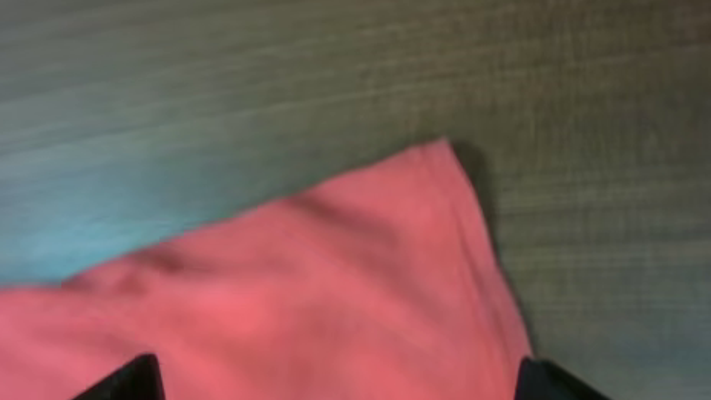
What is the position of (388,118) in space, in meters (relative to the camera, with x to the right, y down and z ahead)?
(0.013, -0.033, 0.201)

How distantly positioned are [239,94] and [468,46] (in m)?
0.10

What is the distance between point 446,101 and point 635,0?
80mm

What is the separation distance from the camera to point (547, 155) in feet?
0.61

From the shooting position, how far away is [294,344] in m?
0.20

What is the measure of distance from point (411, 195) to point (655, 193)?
87 mm

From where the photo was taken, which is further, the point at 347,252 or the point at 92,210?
the point at 92,210

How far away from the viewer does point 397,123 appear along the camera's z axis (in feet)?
0.66

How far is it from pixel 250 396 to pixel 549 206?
0.14 meters

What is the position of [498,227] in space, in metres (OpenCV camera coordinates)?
(0.054, 0.010, 0.187)

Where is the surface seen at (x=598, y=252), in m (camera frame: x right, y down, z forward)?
(0.088, 0.019, 0.180)

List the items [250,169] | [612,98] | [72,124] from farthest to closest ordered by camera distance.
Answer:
[72,124] → [250,169] → [612,98]

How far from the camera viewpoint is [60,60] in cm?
23.8

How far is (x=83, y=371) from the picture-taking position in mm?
213

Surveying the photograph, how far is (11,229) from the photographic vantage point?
0.23 meters

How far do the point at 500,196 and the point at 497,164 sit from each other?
1.2 cm

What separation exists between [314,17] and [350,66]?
0.03m

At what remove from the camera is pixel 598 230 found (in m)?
0.18

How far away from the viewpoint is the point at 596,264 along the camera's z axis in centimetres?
17.9

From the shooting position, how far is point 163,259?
0.21 m

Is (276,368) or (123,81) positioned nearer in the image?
(276,368)

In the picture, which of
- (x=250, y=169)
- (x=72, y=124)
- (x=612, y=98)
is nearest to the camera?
(x=612, y=98)

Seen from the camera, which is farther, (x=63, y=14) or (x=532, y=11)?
(x=63, y=14)
